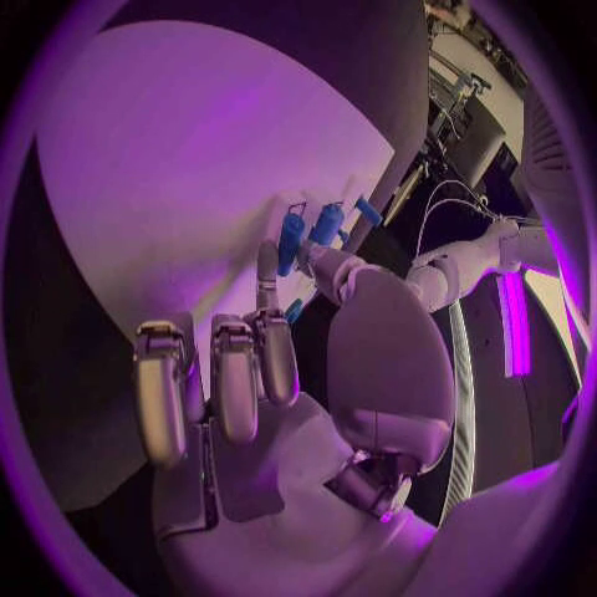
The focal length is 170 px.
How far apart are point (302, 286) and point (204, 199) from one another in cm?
26.8

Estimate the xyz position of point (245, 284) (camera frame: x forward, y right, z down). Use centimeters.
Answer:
(14.7, -4.3, -1.0)

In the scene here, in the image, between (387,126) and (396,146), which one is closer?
(387,126)

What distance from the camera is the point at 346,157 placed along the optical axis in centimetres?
13.6

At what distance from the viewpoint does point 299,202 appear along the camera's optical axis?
109 millimetres

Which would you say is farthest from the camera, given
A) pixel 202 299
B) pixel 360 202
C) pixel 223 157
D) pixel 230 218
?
pixel 360 202

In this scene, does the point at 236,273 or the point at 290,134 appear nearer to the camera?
the point at 290,134

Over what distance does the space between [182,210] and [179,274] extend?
3.1cm

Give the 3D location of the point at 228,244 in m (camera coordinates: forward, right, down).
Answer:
(0.100, -0.041, -0.027)

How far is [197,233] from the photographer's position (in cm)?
7.6

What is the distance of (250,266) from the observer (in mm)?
136

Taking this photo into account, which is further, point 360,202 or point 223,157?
point 360,202

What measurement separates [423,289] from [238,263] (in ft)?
1.24

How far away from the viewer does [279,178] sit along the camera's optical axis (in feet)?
0.32

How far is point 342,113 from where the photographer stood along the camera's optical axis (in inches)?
3.64

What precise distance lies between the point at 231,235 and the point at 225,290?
0.04 m

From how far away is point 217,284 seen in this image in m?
0.11

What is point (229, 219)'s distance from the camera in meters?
0.09

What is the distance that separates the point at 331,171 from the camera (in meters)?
0.13

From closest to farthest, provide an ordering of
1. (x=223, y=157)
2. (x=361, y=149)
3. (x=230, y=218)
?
(x=223, y=157) < (x=230, y=218) < (x=361, y=149)

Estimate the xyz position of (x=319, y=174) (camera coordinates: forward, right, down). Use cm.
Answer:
(12.5, 2.1, -8.3)

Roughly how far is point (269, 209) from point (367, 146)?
14.0 centimetres

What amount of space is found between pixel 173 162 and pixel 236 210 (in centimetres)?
4.4
